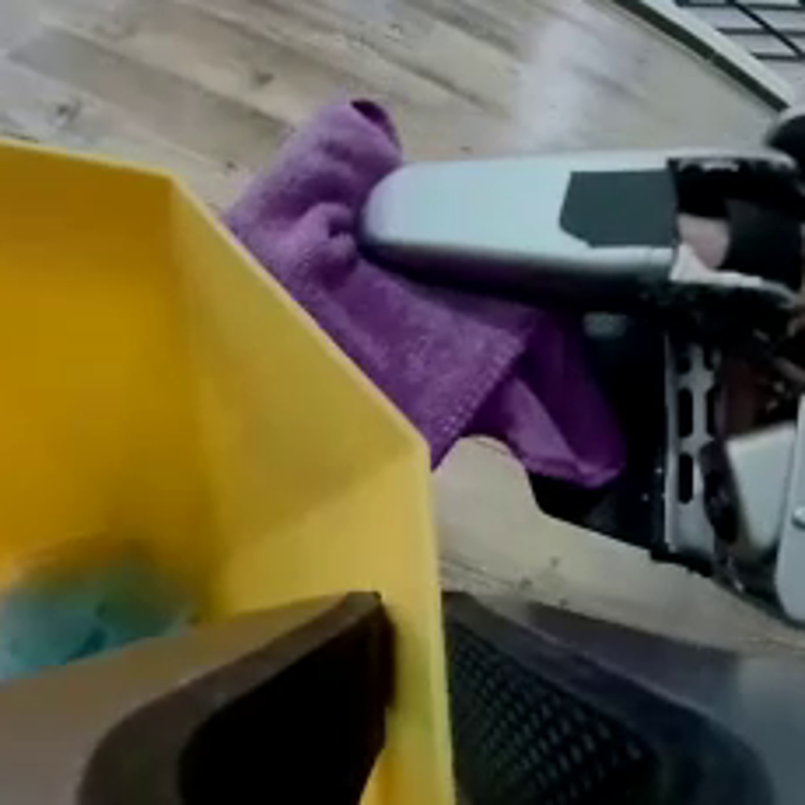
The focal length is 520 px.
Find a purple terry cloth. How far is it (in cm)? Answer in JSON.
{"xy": [467, 365], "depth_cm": 13.4}
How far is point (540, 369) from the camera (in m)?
0.14
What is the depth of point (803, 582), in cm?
9.0
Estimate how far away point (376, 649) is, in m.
0.10
